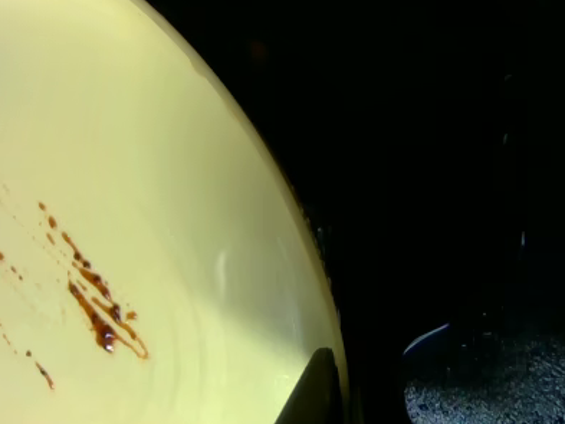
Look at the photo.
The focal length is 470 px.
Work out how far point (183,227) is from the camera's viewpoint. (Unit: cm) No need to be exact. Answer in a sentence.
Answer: The estimated depth of point (183,227) from the camera is 11 centimetres.
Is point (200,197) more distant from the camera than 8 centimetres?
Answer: Yes.
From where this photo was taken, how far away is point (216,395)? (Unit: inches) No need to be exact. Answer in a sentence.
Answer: The distance from the camera to point (216,395) is 5 inches.
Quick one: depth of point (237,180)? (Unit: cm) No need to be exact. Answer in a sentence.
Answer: Point (237,180) has a depth from the camera of 10 centimetres.
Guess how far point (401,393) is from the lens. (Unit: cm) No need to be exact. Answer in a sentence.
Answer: Measured from the camera, point (401,393) is 10 centimetres away.
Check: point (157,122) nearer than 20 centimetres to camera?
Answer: Yes.
